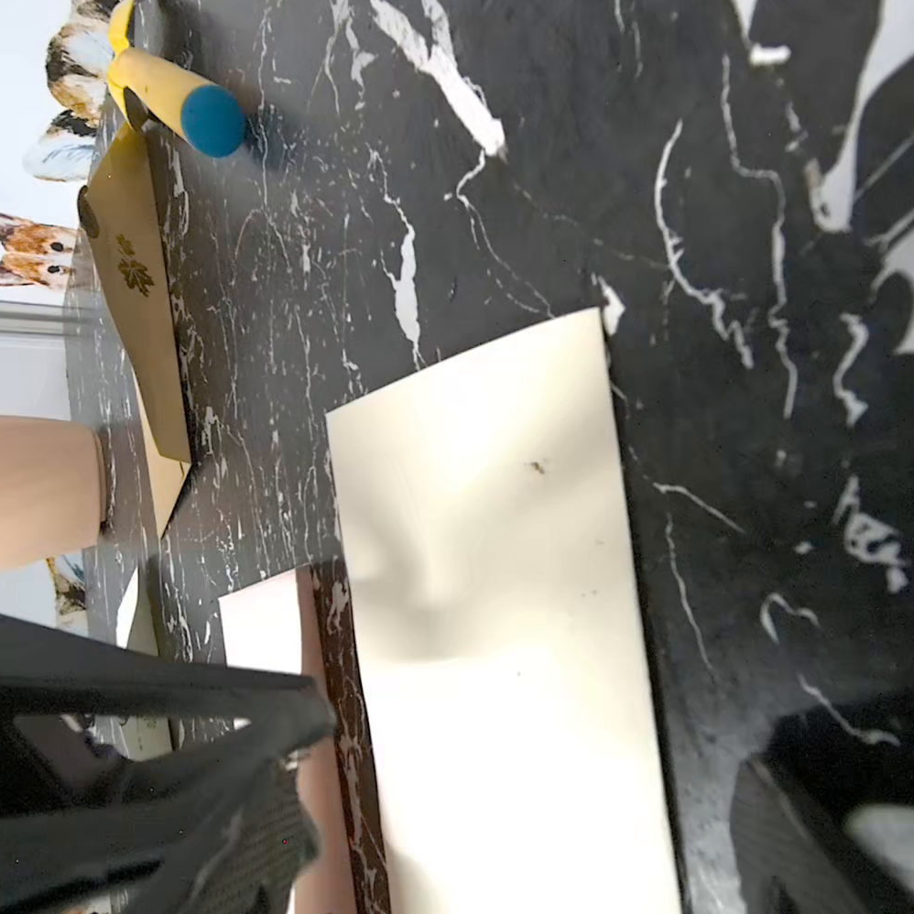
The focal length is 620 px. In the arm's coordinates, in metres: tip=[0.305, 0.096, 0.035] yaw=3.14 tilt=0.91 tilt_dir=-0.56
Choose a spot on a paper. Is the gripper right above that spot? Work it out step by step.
Paper: at (121, 224)
Spot straight below the gripper: (631, 728)
Gap right in the picture ≈ -0.333 m
Gap up in the picture ≈ 0.149 m
Picture right, in the arm's axes = (cos(yaw), sin(yaw)) = (cos(3.14), sin(3.14)) = (-1.000, 0.002)
Picture up, in the arm's axes = (-sin(yaw), cos(yaw)) = (-0.002, -1.000)
Move = gap right × picture right + gap up × picture up = -0.333 × (-1.000, 0.002) + 0.149 × (-0.002, -1.000) = (0.333, -0.150) m
New position = tip + move = (0.305, 0.096) + (0.333, -0.150) = (0.638, -0.054) m
Length of the move = √(0.333² + (-0.150)²) = 0.365 m
Lined up (within 0.02 m)? 0.365 ≥ 0.02, so no
